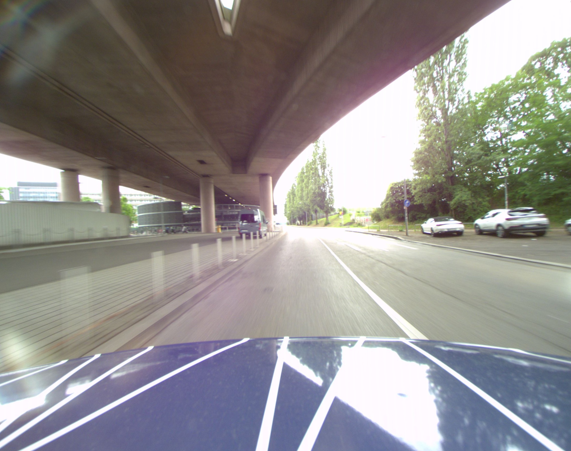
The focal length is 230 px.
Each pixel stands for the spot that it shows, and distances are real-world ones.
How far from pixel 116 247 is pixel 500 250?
2014 centimetres

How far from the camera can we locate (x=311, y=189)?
62677mm

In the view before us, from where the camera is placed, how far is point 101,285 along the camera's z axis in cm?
585

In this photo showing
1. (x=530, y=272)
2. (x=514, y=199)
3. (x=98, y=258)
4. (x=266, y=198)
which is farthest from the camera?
(x=266, y=198)

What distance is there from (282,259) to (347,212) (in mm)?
58006

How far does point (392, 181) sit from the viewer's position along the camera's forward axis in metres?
32.0

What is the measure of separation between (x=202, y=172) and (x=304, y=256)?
28.0 metres

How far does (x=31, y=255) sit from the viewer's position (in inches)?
397

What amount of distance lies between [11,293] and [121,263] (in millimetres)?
3609

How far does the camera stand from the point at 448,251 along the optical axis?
1125 cm

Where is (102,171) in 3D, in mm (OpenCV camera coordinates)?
(-22464, -6598, 27850)

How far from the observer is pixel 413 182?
2551cm

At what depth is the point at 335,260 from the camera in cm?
947

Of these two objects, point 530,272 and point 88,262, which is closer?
point 530,272

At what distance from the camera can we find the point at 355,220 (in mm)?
52802

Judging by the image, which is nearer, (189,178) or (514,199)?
(514,199)

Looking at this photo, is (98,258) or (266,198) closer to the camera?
(98,258)

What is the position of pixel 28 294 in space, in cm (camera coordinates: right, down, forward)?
(-565, 153, 503)

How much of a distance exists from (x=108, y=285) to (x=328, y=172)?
6029cm

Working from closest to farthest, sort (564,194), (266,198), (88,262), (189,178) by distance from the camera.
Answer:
(88,262) < (564,194) < (266,198) < (189,178)

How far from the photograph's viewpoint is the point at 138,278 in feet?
21.5

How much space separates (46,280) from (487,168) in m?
32.1

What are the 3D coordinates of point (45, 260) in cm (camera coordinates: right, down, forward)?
(-941, 138, 894)
